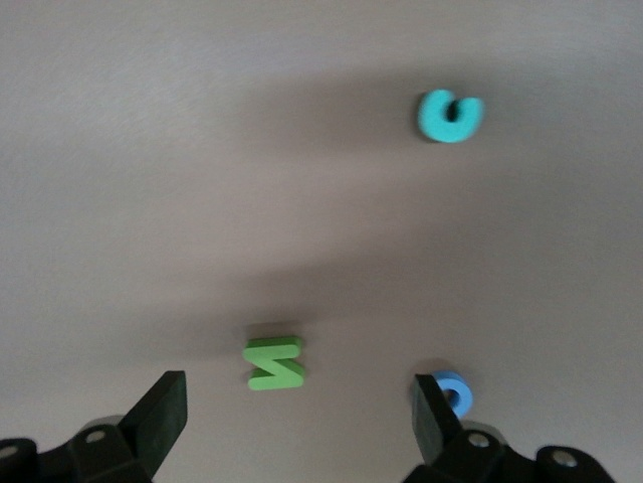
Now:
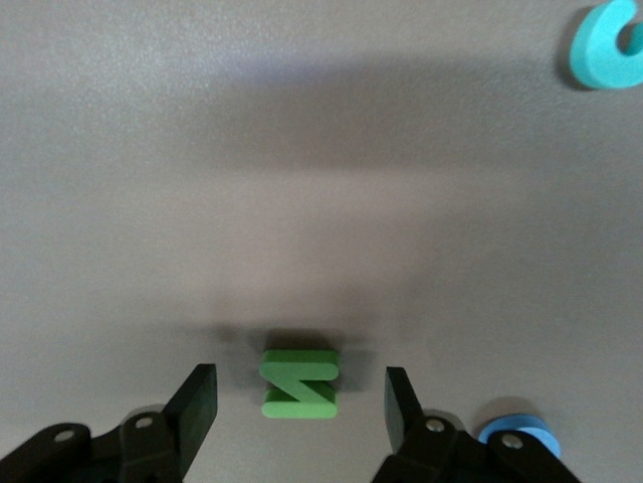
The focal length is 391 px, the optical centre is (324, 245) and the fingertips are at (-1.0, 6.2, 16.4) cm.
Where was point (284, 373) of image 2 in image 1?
[261, 355]
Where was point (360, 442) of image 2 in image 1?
[326, 403]
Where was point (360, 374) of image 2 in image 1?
[317, 350]
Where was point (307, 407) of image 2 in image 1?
[281, 379]
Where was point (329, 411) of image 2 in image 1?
[297, 381]
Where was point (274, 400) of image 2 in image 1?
[256, 377]
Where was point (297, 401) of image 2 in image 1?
[273, 375]
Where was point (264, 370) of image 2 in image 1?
[245, 354]
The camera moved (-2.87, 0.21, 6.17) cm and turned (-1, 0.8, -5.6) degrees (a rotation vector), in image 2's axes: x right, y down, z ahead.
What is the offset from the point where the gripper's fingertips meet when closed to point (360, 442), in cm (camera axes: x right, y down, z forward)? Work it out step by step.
Same point in image 1: (326, 403)
Lens distortion: small
Without the rotation = (326, 403) rotated by (1, -0.8, 5.6) degrees = (306, 394)
Shift in x = 306 − 360 = -54 px
Pixels from centre = 306 − 324 = -18 px
Depth = (focal length × move right − pixels from centre × move ahead) / shift = (391 × (-2.87) − (-18) × 6.17) / (-54) = (-1122.17 − (-111.06)) / (-54) = -1011.11 / (-54) = 18.7 cm
Right of the camera = (x − centre x) × depth / focal length = (360 − 324) × 18.7 / 391 = 1.7 cm
Down from the camera = (y − centre y) × depth / focal length = (442 − 245) × 18.7 / 391 = 9.4 cm
Offset = (right, down, depth) − fingertips = (1.7, 9.4, 18.7) − (-1.0, 6.2, 16.4) = (2.7, 3.2, 2.3) cm
If I closed now, would that point be between the fingertips? no
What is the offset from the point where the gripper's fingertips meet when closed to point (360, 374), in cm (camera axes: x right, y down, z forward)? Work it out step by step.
Same point in image 1: (317, 350)
Lens distortion: small
Without the rotation = (317, 350) rotated by (1, -0.8, 5.6) degrees = (302, 341)
Shift in x = 302 − 360 = -58 px
Pixels from centre = 302 − 324 = -22 px
Depth = (focal length × move right − pixels from centre × move ahead) / shift = (391 × (-2.87) − (-22) × 6.17) / (-58) = (-1122.17 − (-135.74)) / (-58) = -986.43 / (-58) = 17.0 cm
Right of the camera = (x − centre x) × depth / focal length = (360 − 324) × 17.0 / 391 = 1.6 cm
Down from the camera = (y − centre y) × depth / focal length = (374 − 245) × 17.0 / 391 = 5.6 cm
Offset = (right, down, depth) − fingertips = (1.6, 5.6, 17.0) − (-1.0, 6.2, 16.4) = (2.6, -0.6, 0.6) cm
If I closed now, would that point be between the fingertips? maybe
